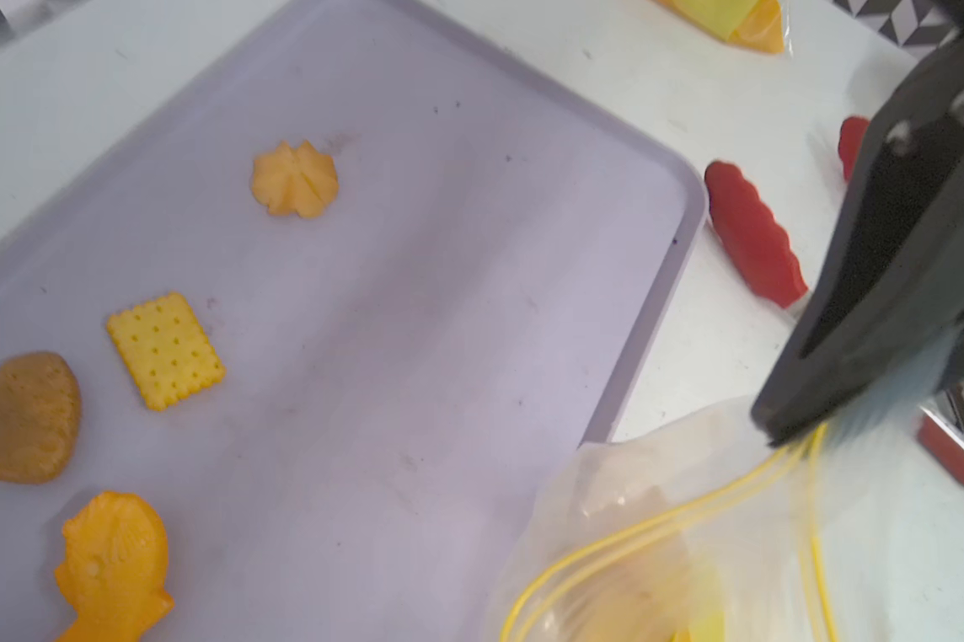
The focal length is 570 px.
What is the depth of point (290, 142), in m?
0.33
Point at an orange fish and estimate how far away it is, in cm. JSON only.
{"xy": [109, 590], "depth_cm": 21.7}
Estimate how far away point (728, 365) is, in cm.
32.3
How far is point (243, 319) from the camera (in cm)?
28.0
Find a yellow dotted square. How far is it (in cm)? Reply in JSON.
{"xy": [164, 350], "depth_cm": 26.2}
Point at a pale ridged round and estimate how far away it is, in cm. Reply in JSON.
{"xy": [293, 178], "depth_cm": 30.9}
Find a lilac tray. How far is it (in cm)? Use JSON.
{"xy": [417, 326], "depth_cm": 29.5}
